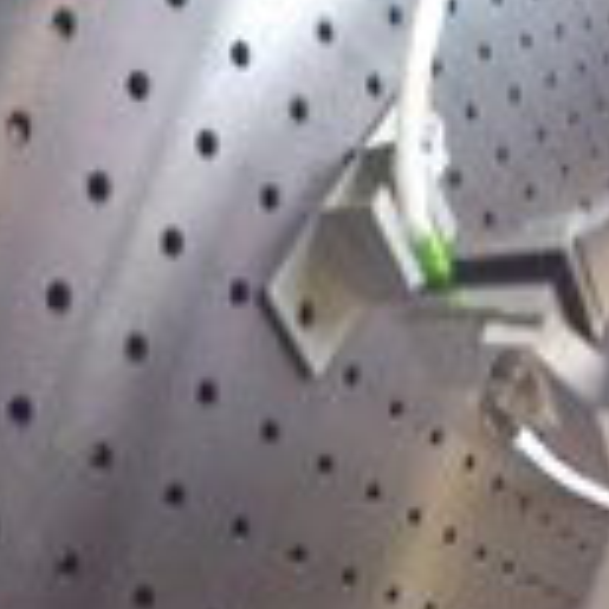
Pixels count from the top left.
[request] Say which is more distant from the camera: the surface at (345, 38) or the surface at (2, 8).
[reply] surface at (345, 38)
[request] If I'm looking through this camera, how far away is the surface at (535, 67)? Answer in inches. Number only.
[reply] 10.9
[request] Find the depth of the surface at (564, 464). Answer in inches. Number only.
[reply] 11.8
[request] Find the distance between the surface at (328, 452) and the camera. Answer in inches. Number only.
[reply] 8.1
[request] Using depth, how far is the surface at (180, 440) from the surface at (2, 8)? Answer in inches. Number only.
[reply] 4.0
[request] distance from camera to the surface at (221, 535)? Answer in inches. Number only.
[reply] 7.2
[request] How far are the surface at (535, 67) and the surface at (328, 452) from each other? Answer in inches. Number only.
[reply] 6.9
